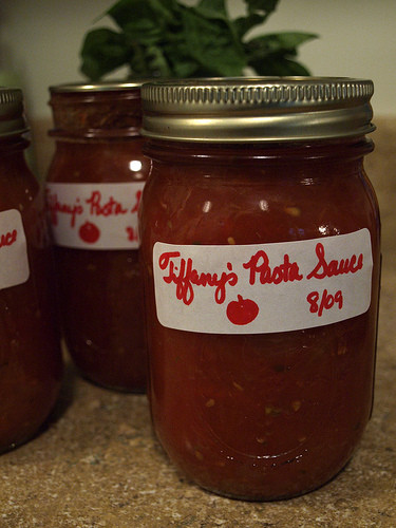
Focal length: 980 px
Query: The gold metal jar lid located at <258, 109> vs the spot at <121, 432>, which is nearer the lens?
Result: gold metal jar lid located at <258, 109>
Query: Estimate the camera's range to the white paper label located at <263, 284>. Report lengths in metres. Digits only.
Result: 0.308
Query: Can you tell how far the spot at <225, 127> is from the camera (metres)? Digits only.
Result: 0.297
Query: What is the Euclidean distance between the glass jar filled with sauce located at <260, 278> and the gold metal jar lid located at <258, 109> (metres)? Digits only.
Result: 0.053
